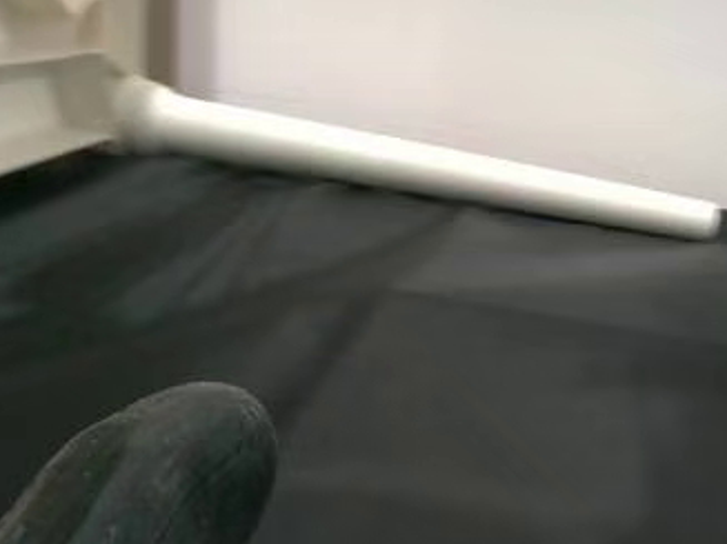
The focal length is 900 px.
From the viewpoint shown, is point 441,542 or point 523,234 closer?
point 441,542

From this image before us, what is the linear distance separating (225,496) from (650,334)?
30.5cm

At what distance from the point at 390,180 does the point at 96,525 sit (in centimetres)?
50.5

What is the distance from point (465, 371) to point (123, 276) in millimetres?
151

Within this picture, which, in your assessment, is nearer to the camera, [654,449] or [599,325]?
[654,449]

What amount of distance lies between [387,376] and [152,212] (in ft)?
0.72

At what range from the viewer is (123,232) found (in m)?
0.43

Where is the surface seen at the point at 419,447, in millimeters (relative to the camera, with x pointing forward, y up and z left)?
(247, -49, -16)

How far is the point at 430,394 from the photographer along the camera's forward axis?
281 millimetres

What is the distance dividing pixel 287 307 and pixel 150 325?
55 mm

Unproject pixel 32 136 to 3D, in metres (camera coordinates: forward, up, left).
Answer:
(0.490, 0.070, 0.171)

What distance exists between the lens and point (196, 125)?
0.58 meters

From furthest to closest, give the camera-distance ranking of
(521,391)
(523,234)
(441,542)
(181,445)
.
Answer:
1. (523,234)
2. (521,391)
3. (441,542)
4. (181,445)

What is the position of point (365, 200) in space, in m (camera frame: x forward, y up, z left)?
(0.545, 0.043, -0.002)

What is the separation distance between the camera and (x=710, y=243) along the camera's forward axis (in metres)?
0.54

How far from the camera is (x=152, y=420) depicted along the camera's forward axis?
8.4cm

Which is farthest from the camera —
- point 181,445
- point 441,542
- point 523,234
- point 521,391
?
point 523,234

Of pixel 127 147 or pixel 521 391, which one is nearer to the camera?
pixel 521 391

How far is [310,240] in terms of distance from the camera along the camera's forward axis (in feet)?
1.49

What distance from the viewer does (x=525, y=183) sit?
55.2 centimetres

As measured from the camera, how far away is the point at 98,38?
54.7 centimetres

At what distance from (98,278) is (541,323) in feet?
0.58

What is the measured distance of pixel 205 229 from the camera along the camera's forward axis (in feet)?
1.47
